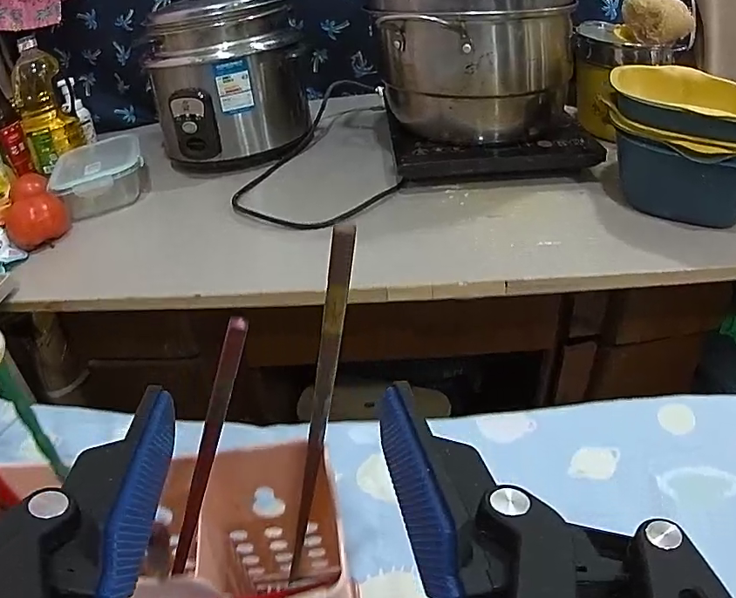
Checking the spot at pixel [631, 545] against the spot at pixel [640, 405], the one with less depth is the spot at pixel [631, 545].
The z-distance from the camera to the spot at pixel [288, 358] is 0.72 m.
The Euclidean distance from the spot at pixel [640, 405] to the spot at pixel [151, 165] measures 0.83 m.
